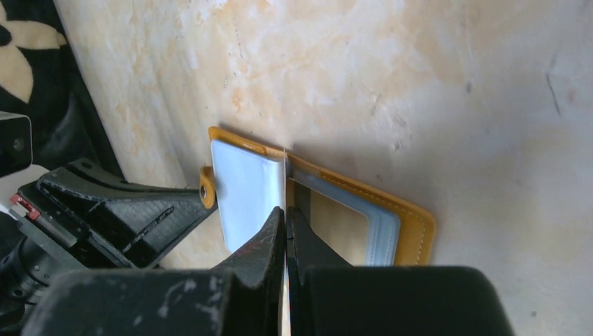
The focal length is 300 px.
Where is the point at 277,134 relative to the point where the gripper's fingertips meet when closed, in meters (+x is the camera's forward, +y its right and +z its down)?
(0.025, -0.007, -0.041)

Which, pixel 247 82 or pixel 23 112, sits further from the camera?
pixel 23 112

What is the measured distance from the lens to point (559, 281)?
0.316 ft

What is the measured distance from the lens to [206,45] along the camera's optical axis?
19.6 centimetres

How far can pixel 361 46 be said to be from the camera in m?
0.120

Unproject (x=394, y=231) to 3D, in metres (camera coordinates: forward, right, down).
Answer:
(0.127, 0.041, 0.026)

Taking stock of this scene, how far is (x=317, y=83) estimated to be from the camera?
5.57 inches

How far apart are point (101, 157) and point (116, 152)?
23 millimetres

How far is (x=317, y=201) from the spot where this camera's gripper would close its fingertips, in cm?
1.9

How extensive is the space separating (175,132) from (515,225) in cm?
26.2

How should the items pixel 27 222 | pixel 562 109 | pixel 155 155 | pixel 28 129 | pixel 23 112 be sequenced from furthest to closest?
pixel 23 112 → pixel 155 155 → pixel 28 129 → pixel 27 222 → pixel 562 109

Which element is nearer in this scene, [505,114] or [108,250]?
[505,114]

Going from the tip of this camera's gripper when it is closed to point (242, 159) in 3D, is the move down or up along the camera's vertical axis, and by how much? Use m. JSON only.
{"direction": "up", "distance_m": 0.027}

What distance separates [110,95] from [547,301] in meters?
0.460

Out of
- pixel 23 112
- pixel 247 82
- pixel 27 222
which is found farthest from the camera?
pixel 23 112

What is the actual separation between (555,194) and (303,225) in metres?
0.080

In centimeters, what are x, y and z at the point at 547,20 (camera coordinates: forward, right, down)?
(7.9, 6.6, -4.0)

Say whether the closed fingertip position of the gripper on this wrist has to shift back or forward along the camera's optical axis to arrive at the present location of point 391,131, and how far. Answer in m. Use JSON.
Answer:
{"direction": "back", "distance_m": 0.027}

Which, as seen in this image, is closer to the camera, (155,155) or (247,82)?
(247,82)

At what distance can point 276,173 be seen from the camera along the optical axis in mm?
167

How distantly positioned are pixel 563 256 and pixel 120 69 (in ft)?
1.280

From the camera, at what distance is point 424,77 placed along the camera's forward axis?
0.349ft

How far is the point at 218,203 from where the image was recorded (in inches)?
8.88

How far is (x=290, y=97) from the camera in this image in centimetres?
15.7

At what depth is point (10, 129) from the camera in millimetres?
214

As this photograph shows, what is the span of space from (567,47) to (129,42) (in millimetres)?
328

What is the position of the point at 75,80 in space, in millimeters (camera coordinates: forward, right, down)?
(460, -340, -137)
